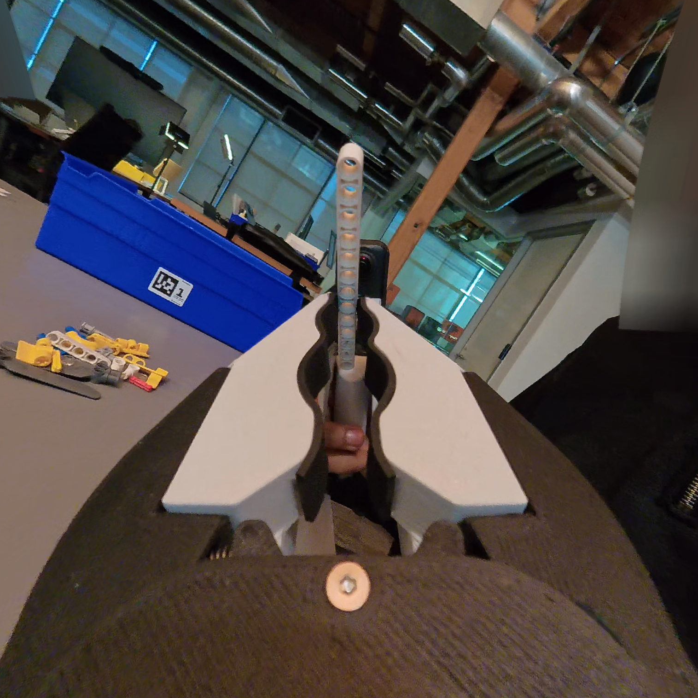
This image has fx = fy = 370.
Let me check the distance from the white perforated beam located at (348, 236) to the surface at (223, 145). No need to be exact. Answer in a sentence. That's roughly 517 centimeters.
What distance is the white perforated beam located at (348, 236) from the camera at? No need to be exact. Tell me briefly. Roughly 12 centimeters.
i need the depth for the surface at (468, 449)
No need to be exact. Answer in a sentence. I'd say 7 centimeters.
